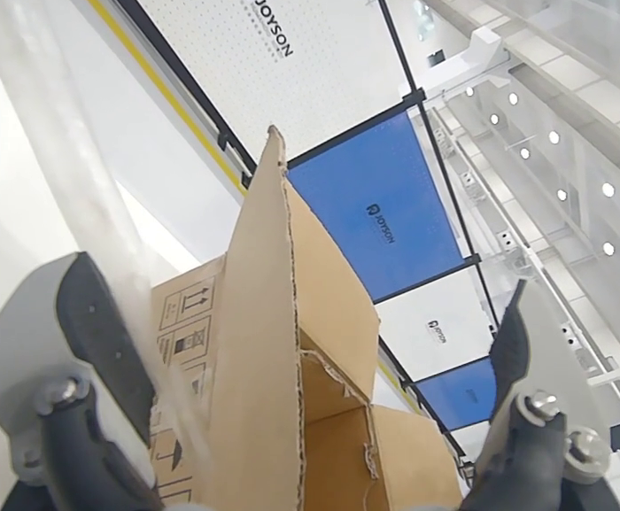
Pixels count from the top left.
(1) Report the depth difference of point (617, 290) with respect to point (348, 160). Reply in plain English.
Solution: Approximately 5.44 m.
(2) what depth is point (259, 104) at
Reply in plain English.
Solution: Somewhere near 2.30 m.
(3) What's the camera depth reading for point (257, 136)? Reply in plain English.
Solution: Looks like 2.42 m.
